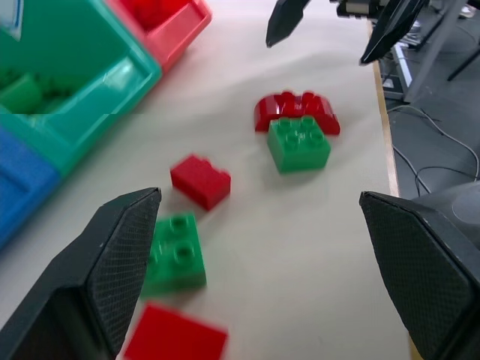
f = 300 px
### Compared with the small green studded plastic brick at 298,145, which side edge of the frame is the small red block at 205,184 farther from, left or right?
right

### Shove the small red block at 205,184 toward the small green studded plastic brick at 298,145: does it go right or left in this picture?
right

